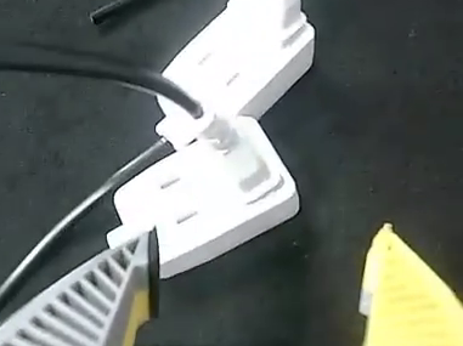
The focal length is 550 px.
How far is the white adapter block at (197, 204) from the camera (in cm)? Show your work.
Actual size: about 3.1 cm
Opposite edges: (171, 156), (223, 253)
Size in pixels = sqrt((223 - 171)^2 + (253 - 156)^2) = 110 px
Distance = focal length * actual size / size in pixels = 550 * 3.1 / 110 = 15.5 cm
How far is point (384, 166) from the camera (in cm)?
16.7
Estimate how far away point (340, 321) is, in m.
0.153
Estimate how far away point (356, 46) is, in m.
0.184
